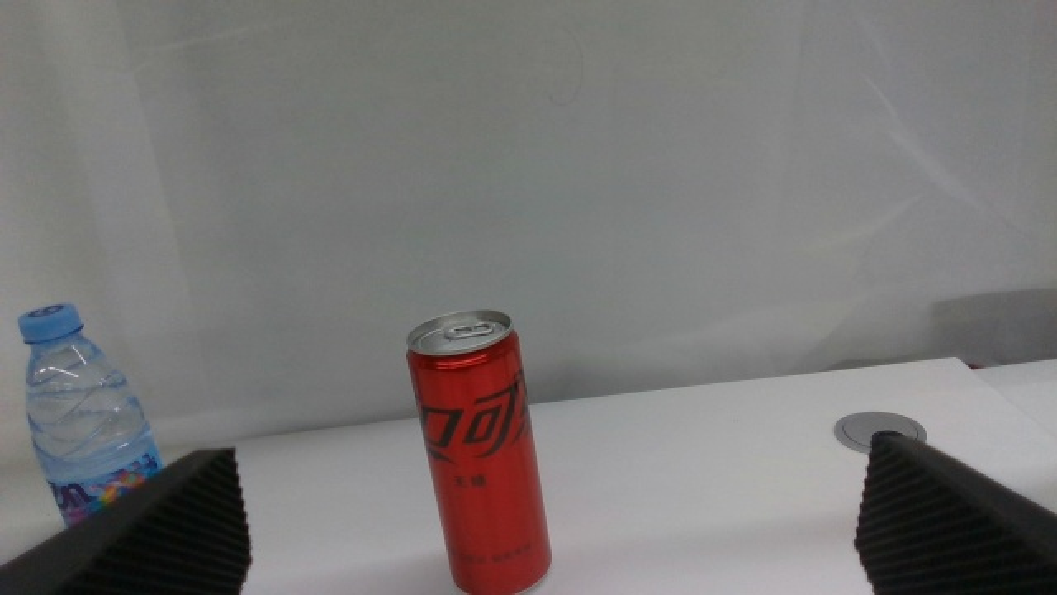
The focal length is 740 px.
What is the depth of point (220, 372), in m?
0.61
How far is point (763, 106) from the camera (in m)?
0.57
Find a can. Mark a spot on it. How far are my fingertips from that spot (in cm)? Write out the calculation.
Where the fingertips would meet: at (563, 503), depth: about 11.9 cm
Can: at (481, 450), depth: about 36.0 cm
Ahead = object depth - fingertip depth = 36.0 - 11.9 = 24.1 cm
Right of the fingertips: about -2.4 cm
Down from the fingertips: about 4.0 cm
Distance = sqrt(ahead^2 + right^2 + down^2) = sqrt(24.1^2 + (-2.4)^2 + 4.0^2) = 24.5 cm
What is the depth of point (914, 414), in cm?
51.9
